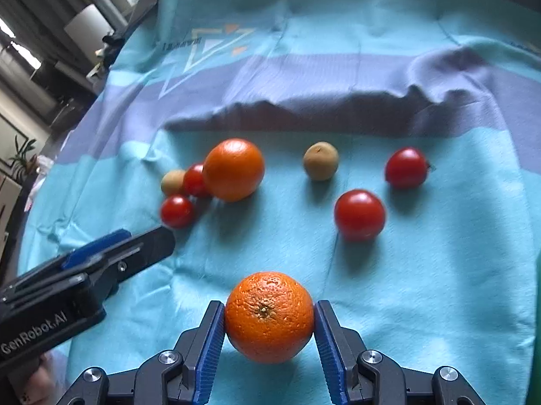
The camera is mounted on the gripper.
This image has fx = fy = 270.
**If each object's y is its pixel distance from the top edge of the image, which is nearer zero, the orange at 268,313 or the small tan fruit at 320,160?**
the small tan fruit

**Is `depth(the orange at 268,313) - depth(the small tan fruit at 320,160)` negative or positive?**
negative

**If the items were numbered upward starting from the bottom of the picture, which of the orange at 268,313 or the small tan fruit at 320,160 gets the smaller number?**
the orange

